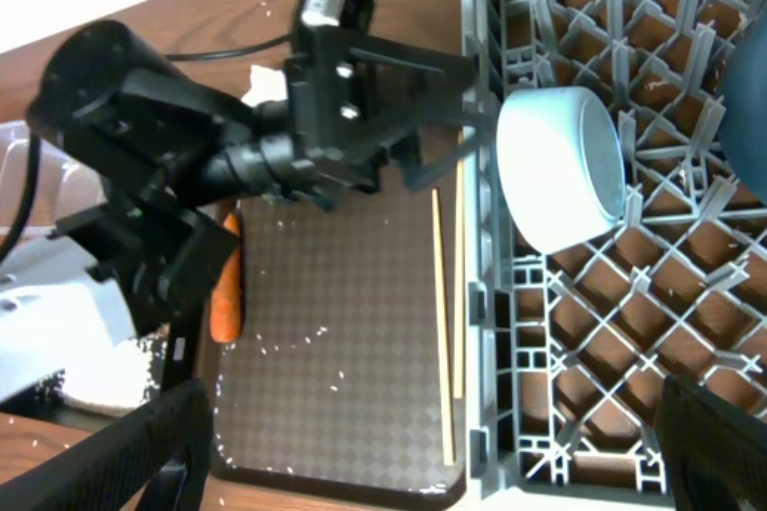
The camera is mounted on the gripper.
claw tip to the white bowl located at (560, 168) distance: 8.7 in.
